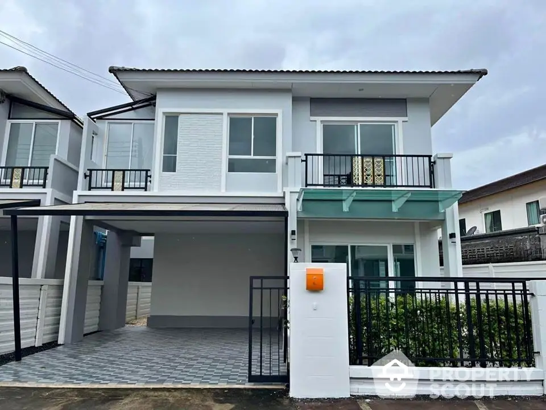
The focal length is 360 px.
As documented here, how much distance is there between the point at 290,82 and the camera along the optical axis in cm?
959

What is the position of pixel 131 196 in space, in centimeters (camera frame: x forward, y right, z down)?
(944, -367, -21)

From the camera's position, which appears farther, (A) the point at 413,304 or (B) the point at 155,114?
(B) the point at 155,114

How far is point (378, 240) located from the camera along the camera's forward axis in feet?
31.5

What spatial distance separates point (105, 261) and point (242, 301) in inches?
177

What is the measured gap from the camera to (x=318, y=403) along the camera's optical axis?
4.72 meters

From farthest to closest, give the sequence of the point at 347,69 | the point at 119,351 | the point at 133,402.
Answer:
1. the point at 347,69
2. the point at 119,351
3. the point at 133,402

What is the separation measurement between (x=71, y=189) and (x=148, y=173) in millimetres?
2340

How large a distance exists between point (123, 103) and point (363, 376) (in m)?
9.76

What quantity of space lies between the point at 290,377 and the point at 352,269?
15.9 feet

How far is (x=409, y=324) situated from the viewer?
546cm

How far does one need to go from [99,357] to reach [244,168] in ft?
18.0

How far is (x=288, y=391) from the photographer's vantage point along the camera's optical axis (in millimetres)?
5129

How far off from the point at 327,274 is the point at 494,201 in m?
17.6

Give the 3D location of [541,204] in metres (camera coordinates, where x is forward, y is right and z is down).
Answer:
(15.70, 11.55, -0.01)

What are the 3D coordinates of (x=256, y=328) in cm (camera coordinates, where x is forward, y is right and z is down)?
(1151, -51, 389)

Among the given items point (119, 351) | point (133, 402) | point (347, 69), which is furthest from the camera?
point (347, 69)

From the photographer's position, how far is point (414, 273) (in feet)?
31.4

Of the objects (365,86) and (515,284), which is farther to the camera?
(365,86)

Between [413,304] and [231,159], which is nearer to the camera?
[413,304]

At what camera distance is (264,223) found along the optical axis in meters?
9.80

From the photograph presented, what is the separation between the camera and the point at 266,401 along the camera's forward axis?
15.7 ft

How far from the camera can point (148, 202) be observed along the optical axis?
9391 mm
